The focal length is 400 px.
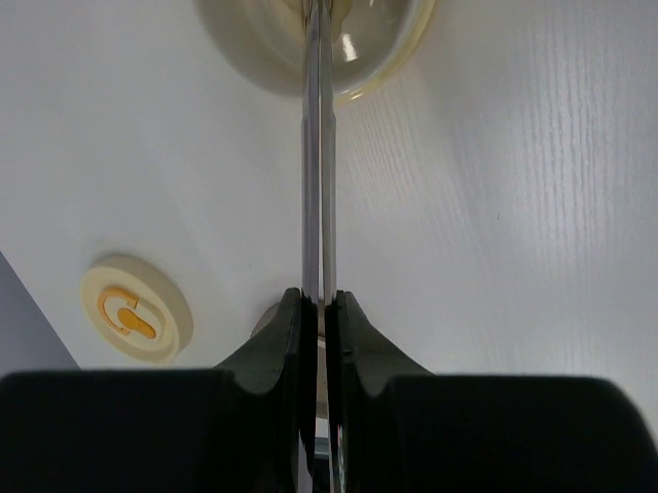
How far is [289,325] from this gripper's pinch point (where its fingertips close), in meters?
0.041

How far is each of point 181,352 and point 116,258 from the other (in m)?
0.114

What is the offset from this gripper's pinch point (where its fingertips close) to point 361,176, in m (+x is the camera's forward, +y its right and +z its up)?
(0.110, 0.022, 0.067)

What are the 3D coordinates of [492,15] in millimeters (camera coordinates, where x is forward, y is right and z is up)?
(198, 81, 117)

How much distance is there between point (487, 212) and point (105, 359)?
444mm

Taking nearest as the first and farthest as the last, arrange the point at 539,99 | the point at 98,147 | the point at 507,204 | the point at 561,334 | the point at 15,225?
the point at 539,99 → the point at 507,204 → the point at 561,334 → the point at 98,147 → the point at 15,225

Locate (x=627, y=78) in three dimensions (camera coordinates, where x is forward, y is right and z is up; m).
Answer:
(0.193, 0.145, 0.084)

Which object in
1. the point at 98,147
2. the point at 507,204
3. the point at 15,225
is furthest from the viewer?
the point at 15,225

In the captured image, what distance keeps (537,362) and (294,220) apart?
0.200m

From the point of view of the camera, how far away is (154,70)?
0.270 m

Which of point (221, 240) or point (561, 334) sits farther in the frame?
point (221, 240)

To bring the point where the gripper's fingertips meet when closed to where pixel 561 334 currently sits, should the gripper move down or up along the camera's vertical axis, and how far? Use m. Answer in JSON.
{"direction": "down", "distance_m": 0.037}

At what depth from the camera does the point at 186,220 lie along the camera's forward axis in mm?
322

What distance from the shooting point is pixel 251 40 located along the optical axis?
0.210 metres

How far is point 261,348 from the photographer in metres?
0.092

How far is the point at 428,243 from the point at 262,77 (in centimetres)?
14.5

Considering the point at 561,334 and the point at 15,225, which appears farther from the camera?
the point at 15,225

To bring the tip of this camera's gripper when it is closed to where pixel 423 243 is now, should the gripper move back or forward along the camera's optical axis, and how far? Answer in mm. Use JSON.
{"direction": "forward", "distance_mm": 118}

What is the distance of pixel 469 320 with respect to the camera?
0.930 ft

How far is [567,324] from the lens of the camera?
10.28 inches

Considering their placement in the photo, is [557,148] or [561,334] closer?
[557,148]

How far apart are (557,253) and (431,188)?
0.282 feet

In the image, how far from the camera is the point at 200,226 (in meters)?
0.321

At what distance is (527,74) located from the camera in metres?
0.205

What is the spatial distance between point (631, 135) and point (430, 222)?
4.47 inches

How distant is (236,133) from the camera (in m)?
0.273

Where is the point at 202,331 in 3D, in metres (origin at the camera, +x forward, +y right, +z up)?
(0.381, -0.122, -0.077)
